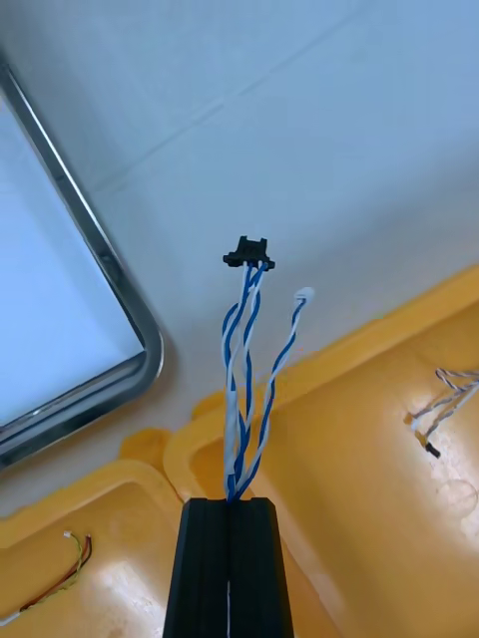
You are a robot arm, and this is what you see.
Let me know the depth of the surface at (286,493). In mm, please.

305

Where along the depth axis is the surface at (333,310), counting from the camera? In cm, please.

28.4

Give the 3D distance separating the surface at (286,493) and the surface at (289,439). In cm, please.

4.5

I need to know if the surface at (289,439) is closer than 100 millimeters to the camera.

No.

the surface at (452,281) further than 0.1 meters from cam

Yes.

